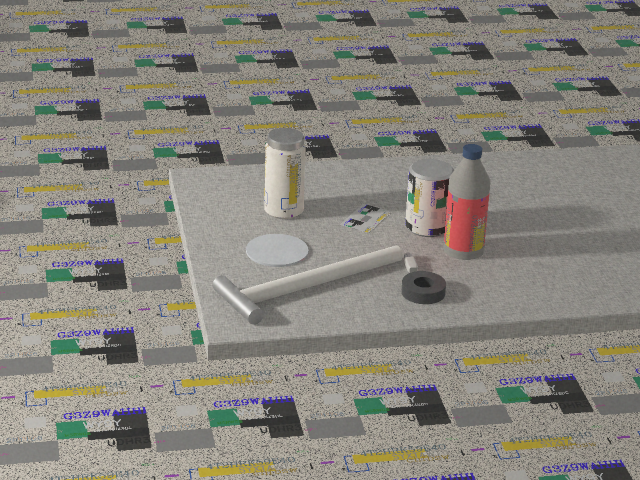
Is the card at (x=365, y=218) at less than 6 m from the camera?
Yes.
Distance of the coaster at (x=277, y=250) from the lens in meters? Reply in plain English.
2.56 m.
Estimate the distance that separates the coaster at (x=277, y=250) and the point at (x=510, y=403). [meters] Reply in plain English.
Looks like 1.20 m.
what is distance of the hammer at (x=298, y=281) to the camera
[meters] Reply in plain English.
2.45 m, roughly.
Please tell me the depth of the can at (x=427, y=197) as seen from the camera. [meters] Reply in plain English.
Maybe 2.59 m.
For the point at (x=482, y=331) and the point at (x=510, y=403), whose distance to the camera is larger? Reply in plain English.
the point at (x=510, y=403)
